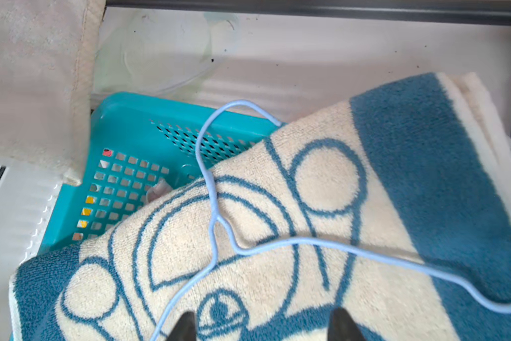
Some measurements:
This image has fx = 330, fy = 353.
the basket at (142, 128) lateral displacement from the gripper axis: 12 centimetres left
gripper lateral delta to the cream-and-blue towel at (401, 172): 7 centimetres right
jaw tips to the cream-and-blue towel at (401, 172) forward along the approach axis: 9 centimetres
